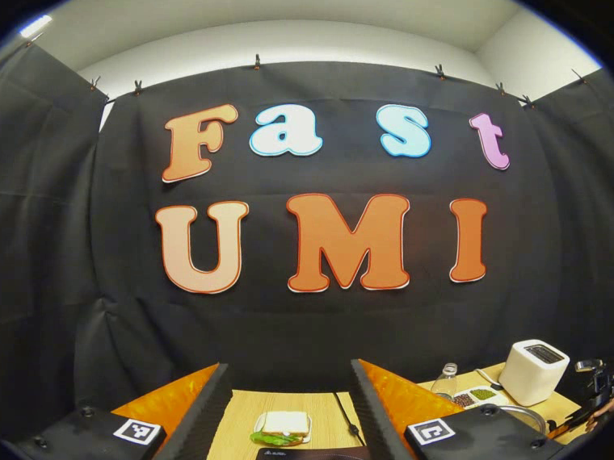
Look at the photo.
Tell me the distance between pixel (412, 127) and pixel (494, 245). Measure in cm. 50.4 centimeters
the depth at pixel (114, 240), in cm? 65.4 centimeters
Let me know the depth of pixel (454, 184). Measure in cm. 66.6 centimeters
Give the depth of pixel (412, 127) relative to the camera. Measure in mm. 710 millimeters
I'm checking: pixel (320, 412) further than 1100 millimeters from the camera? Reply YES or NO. NO
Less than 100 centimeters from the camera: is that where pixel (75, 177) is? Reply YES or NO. YES
